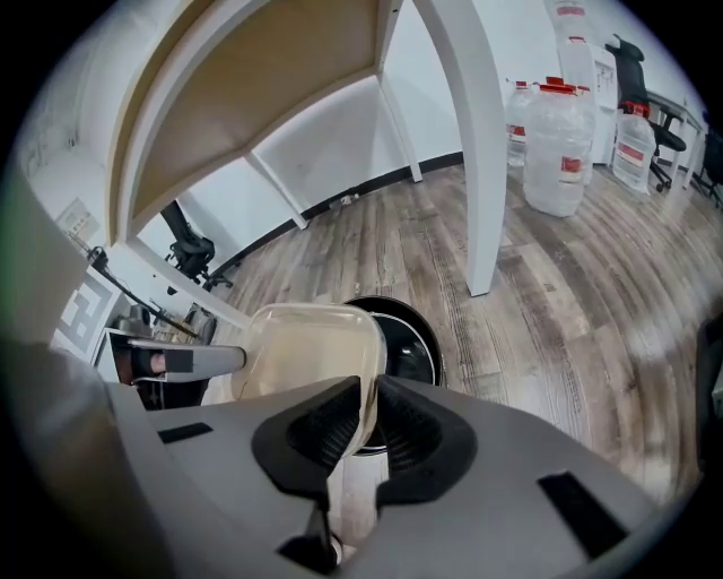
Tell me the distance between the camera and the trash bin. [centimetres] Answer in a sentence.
The trash bin sits 26.0 cm from the camera.
